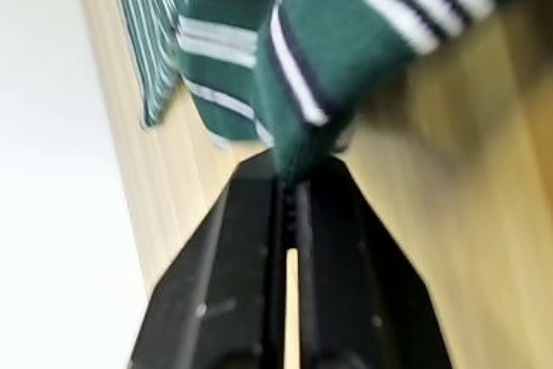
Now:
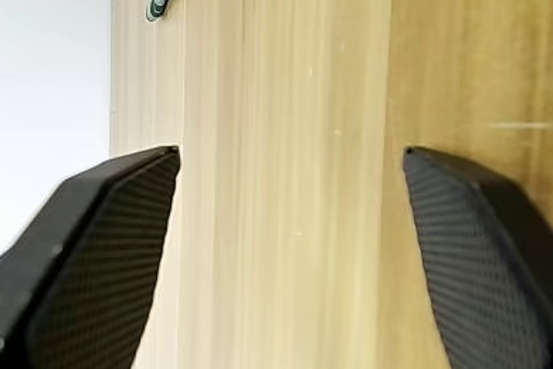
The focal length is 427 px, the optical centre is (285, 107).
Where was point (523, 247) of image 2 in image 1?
on the gripper
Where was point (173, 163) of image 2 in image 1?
on the gripper
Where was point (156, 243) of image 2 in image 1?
on the gripper
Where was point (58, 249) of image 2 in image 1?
on the gripper
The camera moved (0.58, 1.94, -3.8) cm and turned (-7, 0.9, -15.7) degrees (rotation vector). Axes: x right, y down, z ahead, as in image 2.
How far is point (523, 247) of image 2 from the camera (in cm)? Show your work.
In image 1: it moves with the camera, so can't triangulate
Estimated depth ≈ 5.9 cm
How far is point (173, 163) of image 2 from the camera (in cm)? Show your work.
In image 1: it moves with the camera, so can't triangulate
Estimated depth ≈ 9.9 cm
